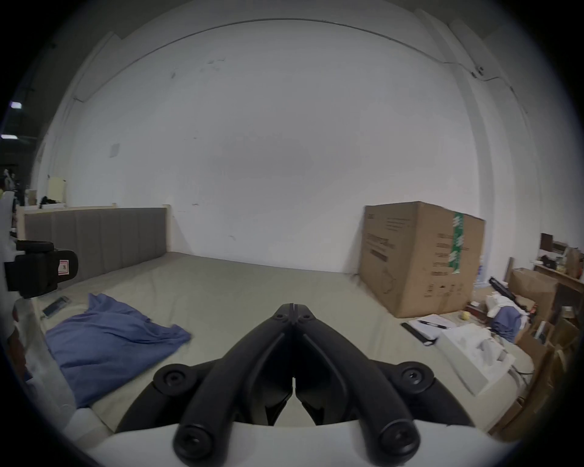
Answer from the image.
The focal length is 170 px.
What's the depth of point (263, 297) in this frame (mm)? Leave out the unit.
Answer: 726
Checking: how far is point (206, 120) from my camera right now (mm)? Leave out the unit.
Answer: 1102
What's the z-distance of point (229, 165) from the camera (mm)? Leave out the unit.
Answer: 1147
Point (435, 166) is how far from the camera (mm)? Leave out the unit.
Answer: 1055
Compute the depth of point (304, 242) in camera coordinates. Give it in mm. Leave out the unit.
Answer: 1191
